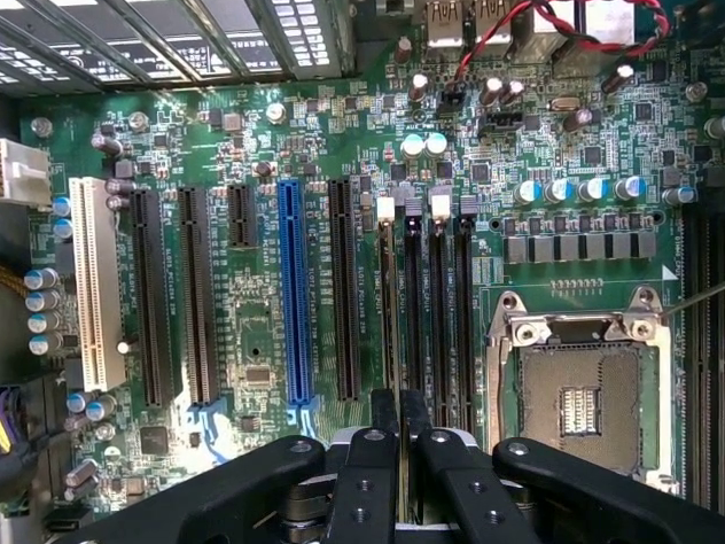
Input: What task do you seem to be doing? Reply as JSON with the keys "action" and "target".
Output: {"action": "inserting or removing a memory module", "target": "memory slot on the motherboard"}
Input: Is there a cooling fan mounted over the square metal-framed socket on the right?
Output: No, it's uncovered
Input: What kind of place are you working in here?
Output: Inside an open computer case
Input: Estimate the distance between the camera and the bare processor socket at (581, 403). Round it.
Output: 0.19m
